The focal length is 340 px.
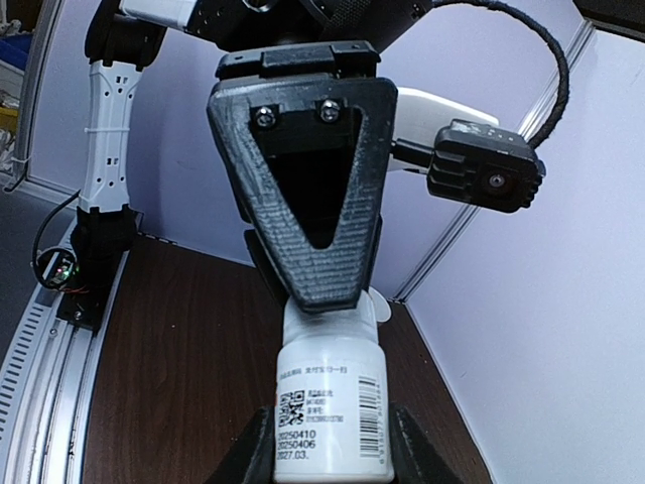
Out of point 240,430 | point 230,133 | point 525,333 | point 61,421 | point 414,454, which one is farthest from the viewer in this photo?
point 525,333

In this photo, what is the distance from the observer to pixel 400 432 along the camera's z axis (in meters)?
0.07

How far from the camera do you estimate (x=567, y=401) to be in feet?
1.60

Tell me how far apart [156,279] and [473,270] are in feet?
2.33

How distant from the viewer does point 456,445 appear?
1.865 ft

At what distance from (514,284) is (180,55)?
0.81m

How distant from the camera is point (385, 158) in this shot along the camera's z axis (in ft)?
0.32

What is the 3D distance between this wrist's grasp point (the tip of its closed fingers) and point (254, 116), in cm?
9.8

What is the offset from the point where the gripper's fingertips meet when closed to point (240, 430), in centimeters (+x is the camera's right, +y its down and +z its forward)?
(-12.1, 20.6, 31.7)

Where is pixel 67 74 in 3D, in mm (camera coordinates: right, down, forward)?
(-465, -295, 437)

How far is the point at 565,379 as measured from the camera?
510 mm

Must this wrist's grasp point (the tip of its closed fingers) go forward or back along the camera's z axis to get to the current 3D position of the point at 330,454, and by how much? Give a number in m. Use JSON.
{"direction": "back", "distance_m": 0.026}

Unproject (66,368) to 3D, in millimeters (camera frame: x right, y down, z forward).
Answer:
(-335, 165, 328)

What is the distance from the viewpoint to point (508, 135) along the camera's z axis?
13.6cm

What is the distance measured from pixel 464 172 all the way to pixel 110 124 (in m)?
0.40

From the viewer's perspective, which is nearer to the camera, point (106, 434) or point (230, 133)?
point (230, 133)

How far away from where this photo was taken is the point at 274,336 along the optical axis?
591 mm

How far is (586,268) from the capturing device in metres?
0.54

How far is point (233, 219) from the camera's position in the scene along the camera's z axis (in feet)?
2.33

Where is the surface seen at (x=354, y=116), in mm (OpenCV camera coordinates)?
(9, -40, 106)

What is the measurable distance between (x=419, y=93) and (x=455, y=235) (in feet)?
2.60

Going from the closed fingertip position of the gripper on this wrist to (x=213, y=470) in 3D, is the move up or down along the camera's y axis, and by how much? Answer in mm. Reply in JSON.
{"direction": "down", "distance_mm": 231}

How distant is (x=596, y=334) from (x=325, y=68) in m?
0.67

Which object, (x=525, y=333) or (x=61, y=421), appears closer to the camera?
(x=61, y=421)

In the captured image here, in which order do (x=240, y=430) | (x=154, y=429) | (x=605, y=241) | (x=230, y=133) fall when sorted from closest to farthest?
(x=230, y=133)
(x=154, y=429)
(x=240, y=430)
(x=605, y=241)

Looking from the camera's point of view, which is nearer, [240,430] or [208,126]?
[240,430]

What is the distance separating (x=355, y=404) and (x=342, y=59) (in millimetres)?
115
